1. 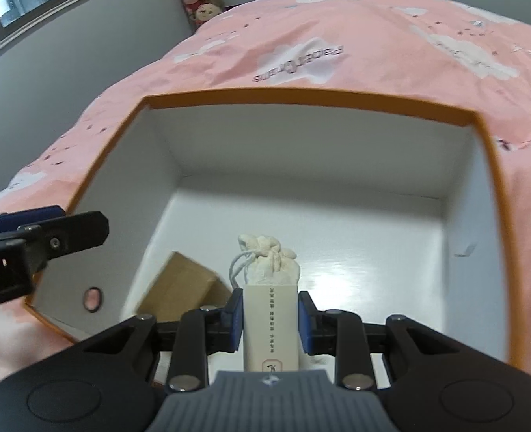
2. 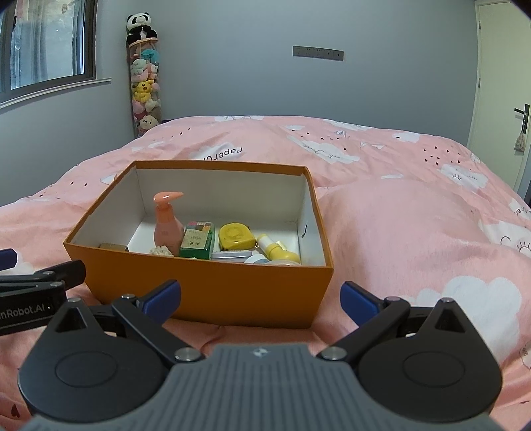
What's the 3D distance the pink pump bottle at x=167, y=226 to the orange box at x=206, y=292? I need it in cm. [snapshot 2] I get 14.0 cm.
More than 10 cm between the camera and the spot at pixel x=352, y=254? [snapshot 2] Yes.
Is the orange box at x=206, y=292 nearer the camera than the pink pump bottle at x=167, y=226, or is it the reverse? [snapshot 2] The closer one is the orange box.
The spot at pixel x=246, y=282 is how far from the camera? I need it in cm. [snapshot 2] The depth is 23.0 cm.
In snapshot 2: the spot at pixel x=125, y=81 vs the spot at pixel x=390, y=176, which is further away The spot at pixel x=125, y=81 is the more distant one.
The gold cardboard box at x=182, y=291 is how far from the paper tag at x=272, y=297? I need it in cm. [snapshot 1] 9.4 cm or so.
